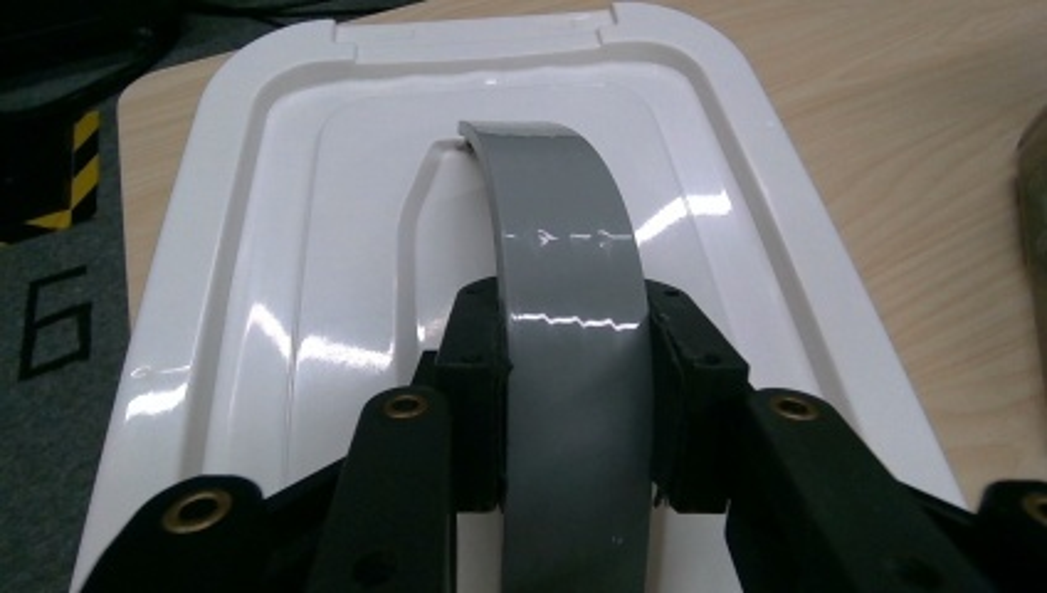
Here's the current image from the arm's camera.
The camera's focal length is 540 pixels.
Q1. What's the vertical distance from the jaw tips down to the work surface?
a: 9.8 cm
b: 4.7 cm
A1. a: 9.8 cm

